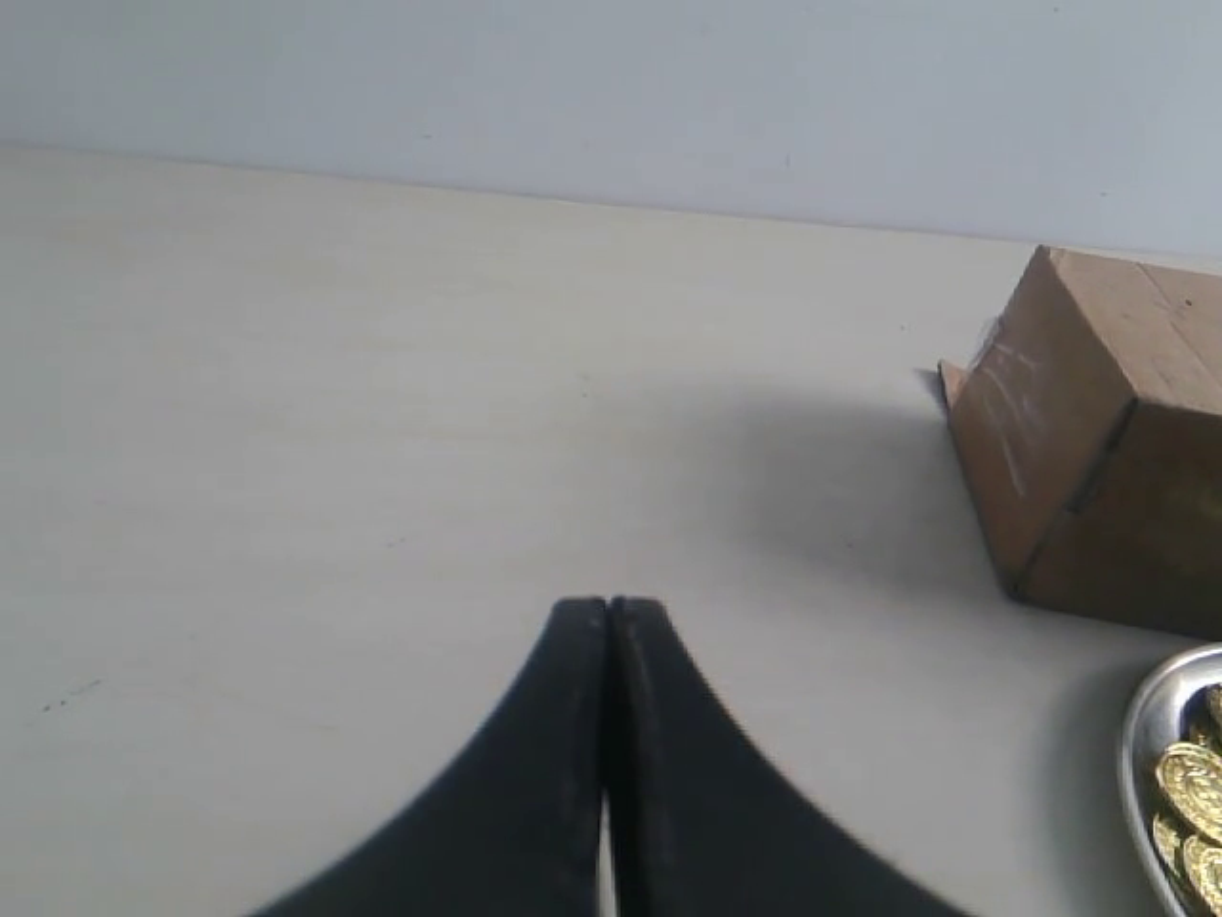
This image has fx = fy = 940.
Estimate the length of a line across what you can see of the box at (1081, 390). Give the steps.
Actual size ≈ 16.1 cm
Opposite edges: (1081, 255), (1081, 614)
Apparent size = 614 - 255 = 359 px
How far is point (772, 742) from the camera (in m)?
0.324
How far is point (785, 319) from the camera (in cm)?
57.5
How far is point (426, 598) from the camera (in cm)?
35.4
